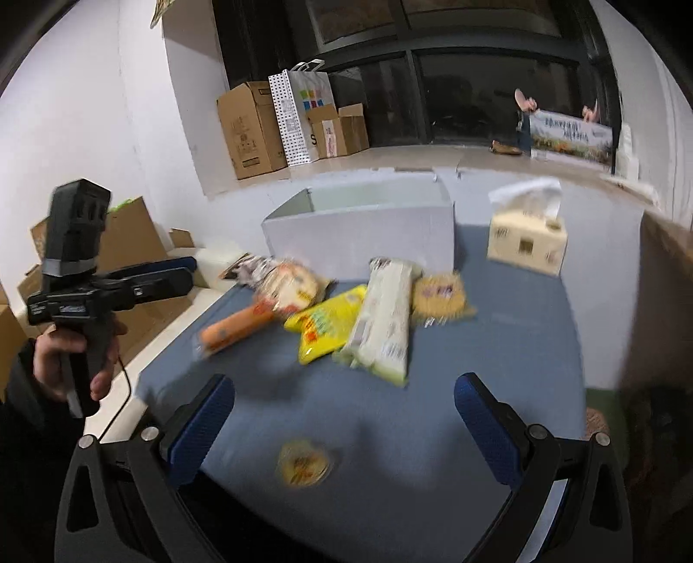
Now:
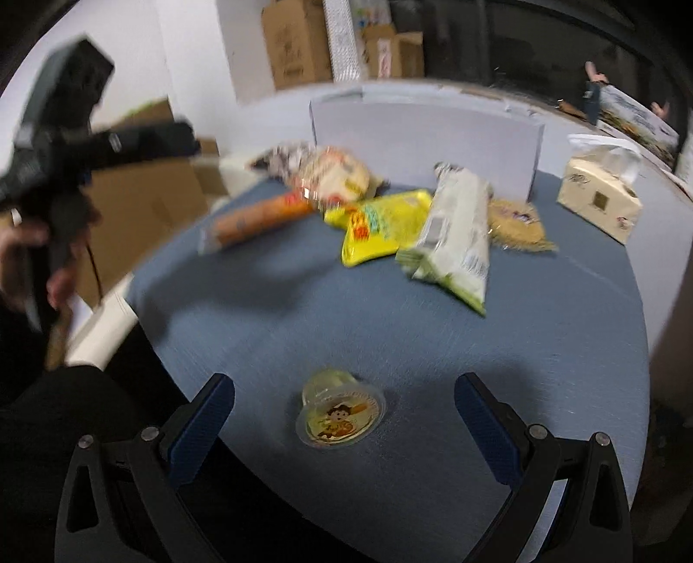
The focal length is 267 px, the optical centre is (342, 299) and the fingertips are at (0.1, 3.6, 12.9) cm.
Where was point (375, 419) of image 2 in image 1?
[325, 469]
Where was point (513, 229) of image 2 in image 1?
[435, 306]
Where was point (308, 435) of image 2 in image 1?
[284, 482]
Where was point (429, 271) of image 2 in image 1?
[359, 363]
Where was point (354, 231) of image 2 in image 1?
[306, 336]
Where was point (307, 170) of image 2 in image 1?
[267, 285]
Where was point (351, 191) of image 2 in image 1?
[303, 299]
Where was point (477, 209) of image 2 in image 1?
[397, 302]
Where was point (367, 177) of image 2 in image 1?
[315, 284]
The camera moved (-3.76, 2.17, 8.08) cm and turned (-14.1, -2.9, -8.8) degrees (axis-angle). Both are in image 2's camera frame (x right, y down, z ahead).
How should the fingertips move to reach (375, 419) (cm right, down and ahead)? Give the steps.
Same point in image 1: (325, 469)
Lens distortion: too large to triangulate
Depth by eye ≈ 12.8 cm
Right of the camera ≈ 1.7 cm
Down from the camera ≈ 6.2 cm
From the fingertips = (right, down, depth) − fingertips = (1.7, 6.2, 12.8) − (0.1, 3.6, 12.9) = (1.6, 2.6, -0.1) cm
Is that point where the fingertips would close? no
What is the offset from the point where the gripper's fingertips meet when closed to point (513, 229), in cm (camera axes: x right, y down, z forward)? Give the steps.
Same point in image 1: (435, 306)
Lens distortion: too large to triangulate
Depth by eye ≈ 21.4 cm
Right of the camera ≈ 16.6 cm
Down from the camera ≈ -6.8 cm
From the fingertips = (right, down, depth) − fingertips = (16.6, -6.8, 21.4) − (0.1, 3.6, 12.9) = (16.5, -10.4, 8.5) cm
Is that point where the fingertips would close? no
